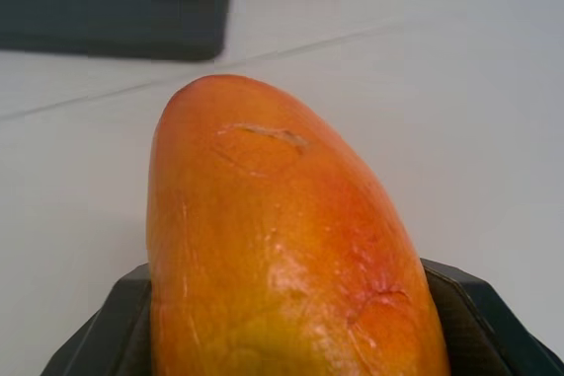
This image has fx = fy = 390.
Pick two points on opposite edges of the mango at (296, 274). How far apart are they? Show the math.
Real span ≈ 4.7 cm
Endpoints: (152, 281), (421, 269)
Apparent span = √((421 − 152)² + (281 − 269)²) = 269 px
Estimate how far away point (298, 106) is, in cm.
8.0
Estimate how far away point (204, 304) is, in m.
0.06
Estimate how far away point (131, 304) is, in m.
0.07
